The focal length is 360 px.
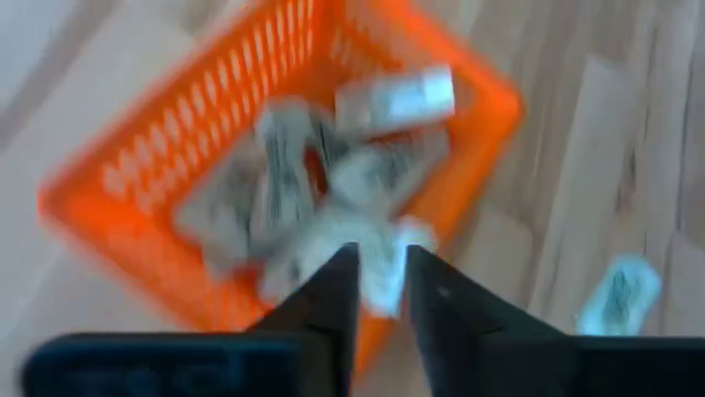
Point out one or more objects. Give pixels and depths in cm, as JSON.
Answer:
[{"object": "pale sachet", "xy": [380, 289], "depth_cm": 12.8}]

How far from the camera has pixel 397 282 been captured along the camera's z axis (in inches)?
4.99

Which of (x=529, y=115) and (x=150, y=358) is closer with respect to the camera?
(x=150, y=358)

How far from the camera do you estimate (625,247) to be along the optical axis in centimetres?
23.0

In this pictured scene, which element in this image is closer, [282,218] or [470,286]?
[470,286]

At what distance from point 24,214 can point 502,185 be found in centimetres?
24.2

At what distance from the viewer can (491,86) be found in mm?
160

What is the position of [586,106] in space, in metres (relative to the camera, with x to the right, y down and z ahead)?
(0.163, -0.067, 0.249)

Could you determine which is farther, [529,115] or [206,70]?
[529,115]

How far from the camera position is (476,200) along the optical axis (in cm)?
21.0

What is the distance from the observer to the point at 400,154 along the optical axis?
0.596ft

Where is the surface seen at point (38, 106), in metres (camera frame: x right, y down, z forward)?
(-0.147, -0.044, 0.163)

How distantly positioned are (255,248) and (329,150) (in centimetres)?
6.1

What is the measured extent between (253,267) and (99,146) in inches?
3.20

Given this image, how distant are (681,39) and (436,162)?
0.273 meters

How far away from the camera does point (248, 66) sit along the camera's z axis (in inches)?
6.18

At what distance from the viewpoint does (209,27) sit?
0.632ft

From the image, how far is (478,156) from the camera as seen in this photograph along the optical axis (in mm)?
150
